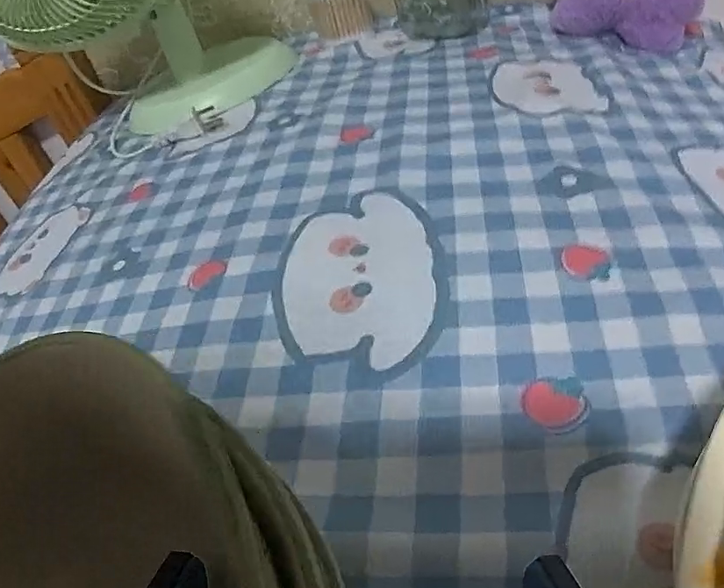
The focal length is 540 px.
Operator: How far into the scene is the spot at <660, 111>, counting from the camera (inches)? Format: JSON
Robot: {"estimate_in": 12}
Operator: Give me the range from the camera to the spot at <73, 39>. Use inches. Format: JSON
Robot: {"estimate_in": 14}
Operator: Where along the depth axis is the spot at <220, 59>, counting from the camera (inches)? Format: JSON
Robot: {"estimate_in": 19}
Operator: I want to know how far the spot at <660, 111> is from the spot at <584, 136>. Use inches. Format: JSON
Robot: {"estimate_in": 3}
